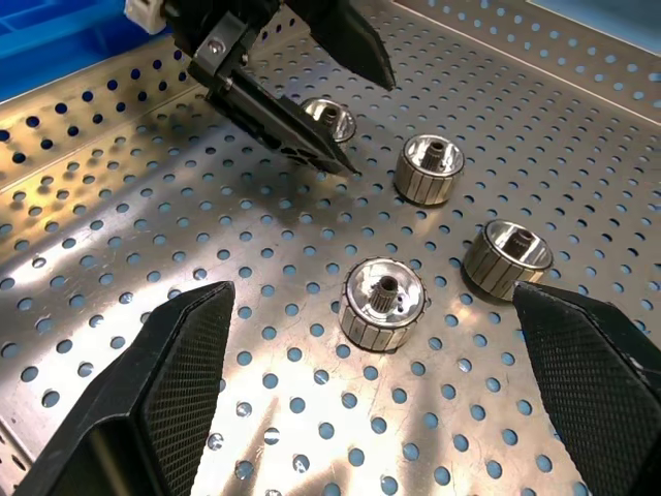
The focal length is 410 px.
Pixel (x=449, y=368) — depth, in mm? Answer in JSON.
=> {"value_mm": 188}
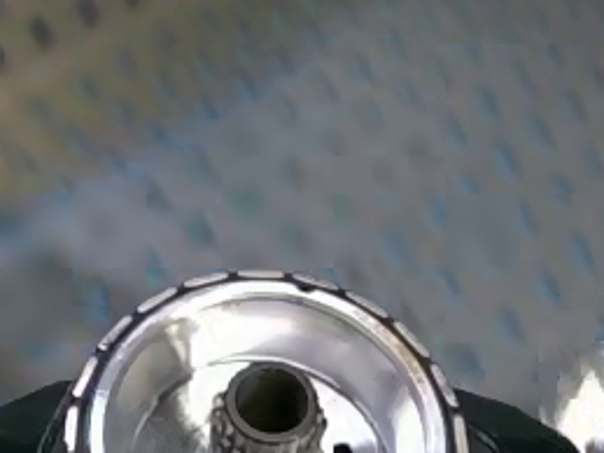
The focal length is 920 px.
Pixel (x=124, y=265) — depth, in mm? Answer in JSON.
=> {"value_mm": 198}
